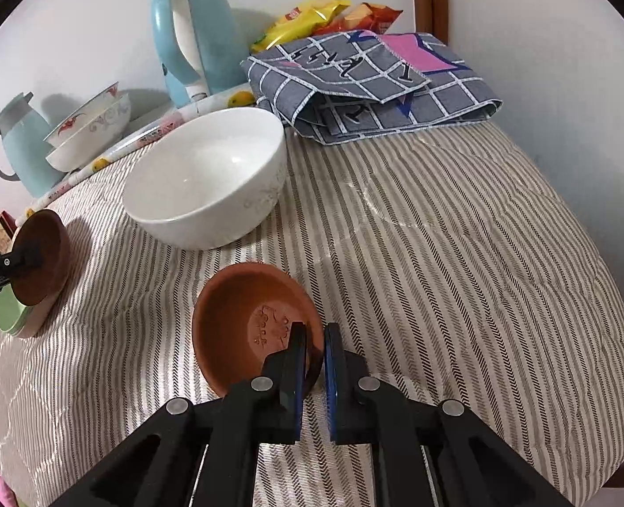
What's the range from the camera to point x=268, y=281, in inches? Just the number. 5.0
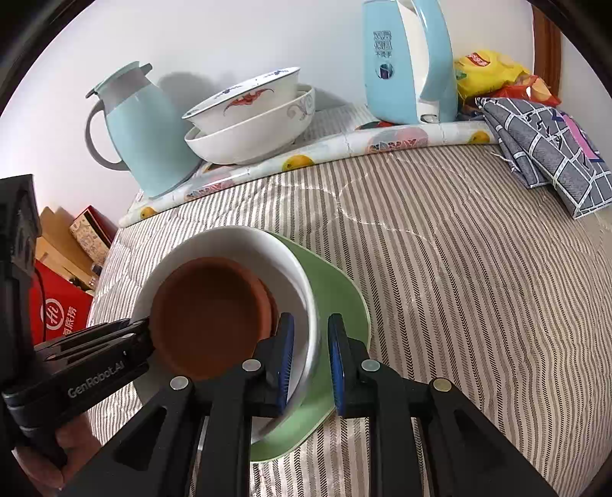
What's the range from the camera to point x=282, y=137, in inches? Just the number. 9.9
